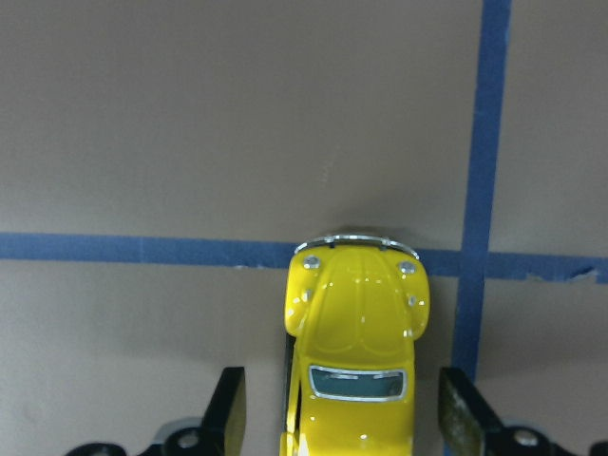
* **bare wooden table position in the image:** no bare wooden table in view
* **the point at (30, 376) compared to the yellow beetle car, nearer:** the yellow beetle car
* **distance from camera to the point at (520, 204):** 161 mm
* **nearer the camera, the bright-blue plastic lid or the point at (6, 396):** can't see any bright-blue plastic lid
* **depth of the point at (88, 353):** 165 mm
